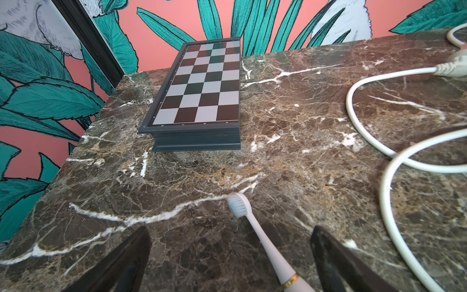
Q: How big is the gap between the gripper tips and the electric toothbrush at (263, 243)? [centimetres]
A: Right now, the electric toothbrush at (263, 243) is 5.7 cm from the gripper tips.
